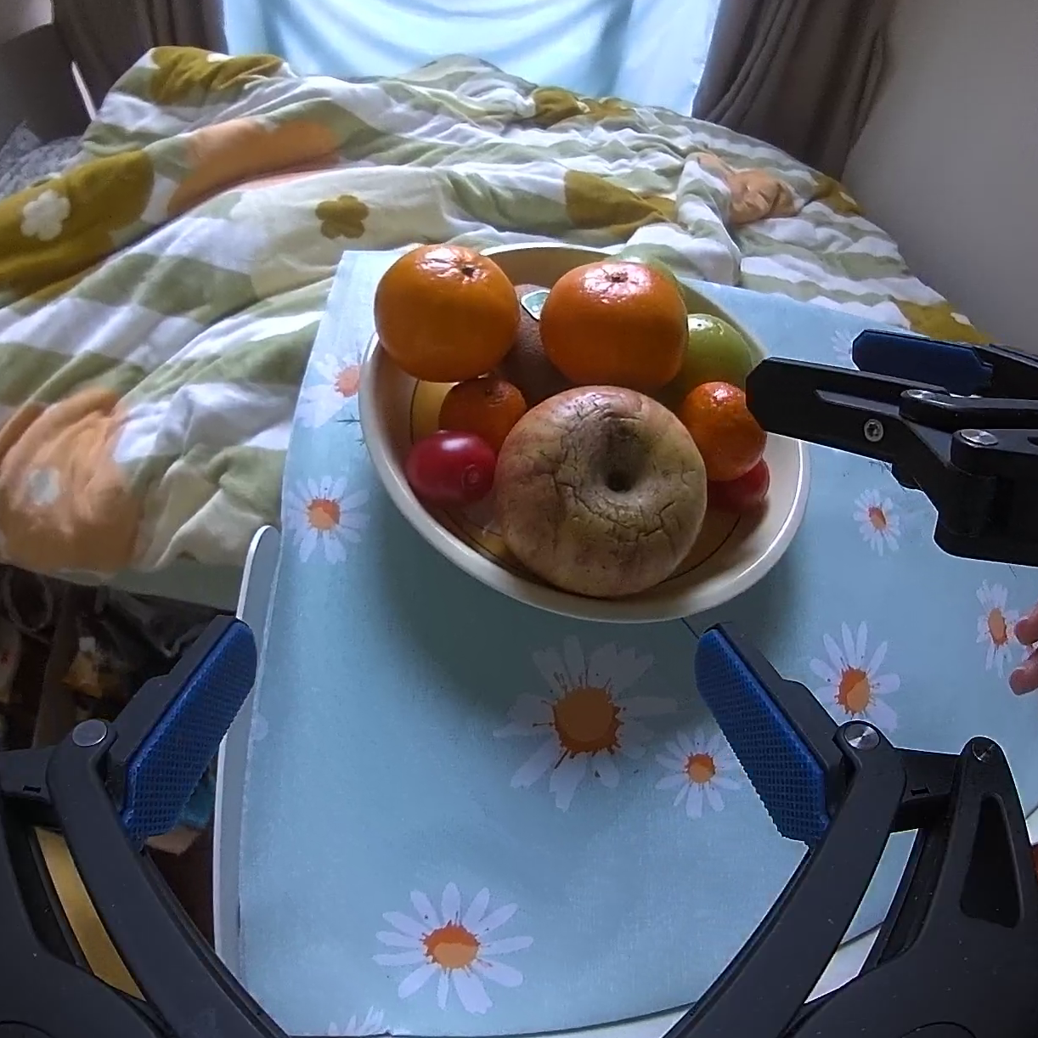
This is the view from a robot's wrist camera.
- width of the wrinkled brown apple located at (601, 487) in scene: 67 mm
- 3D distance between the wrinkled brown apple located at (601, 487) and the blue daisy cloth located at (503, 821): 120 mm
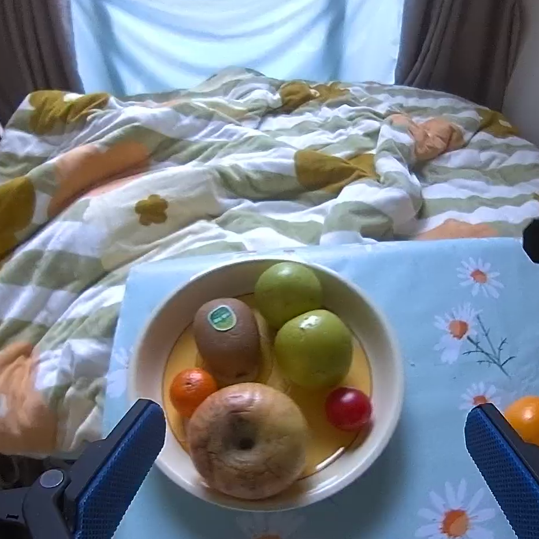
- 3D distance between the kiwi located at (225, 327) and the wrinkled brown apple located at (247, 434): 89 mm
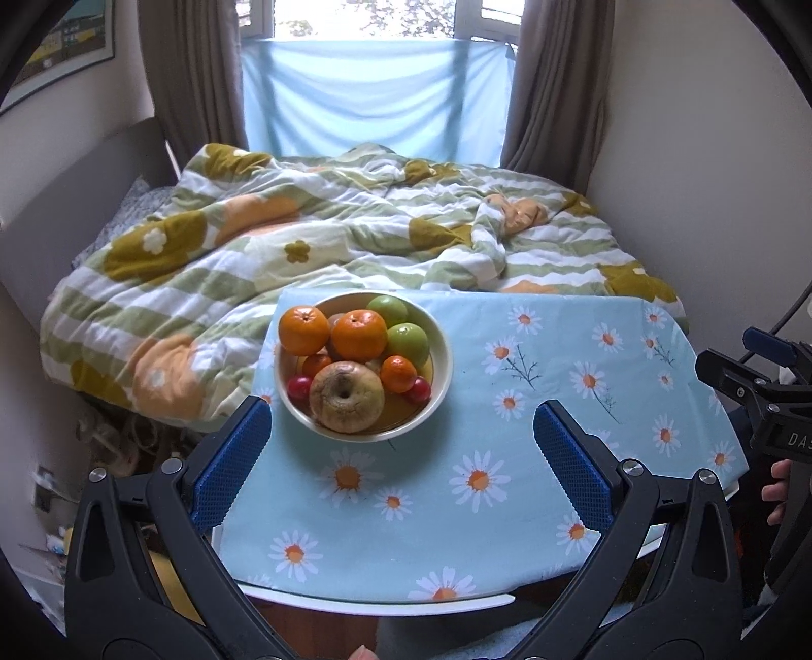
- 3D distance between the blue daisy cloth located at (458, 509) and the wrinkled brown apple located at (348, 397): 157 mm
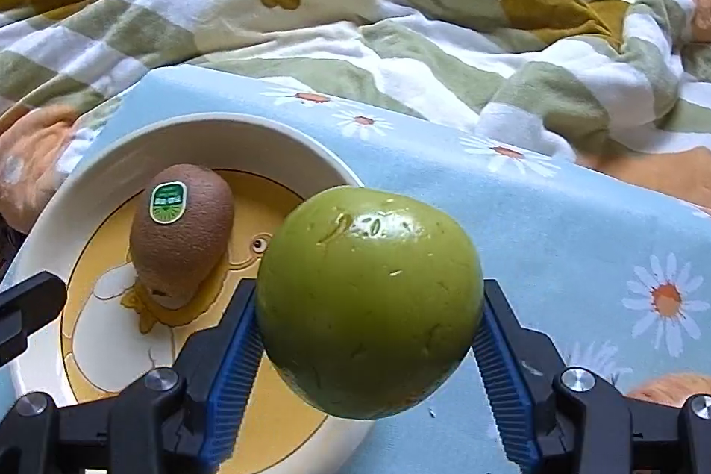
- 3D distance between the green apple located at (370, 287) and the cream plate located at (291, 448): 126 mm
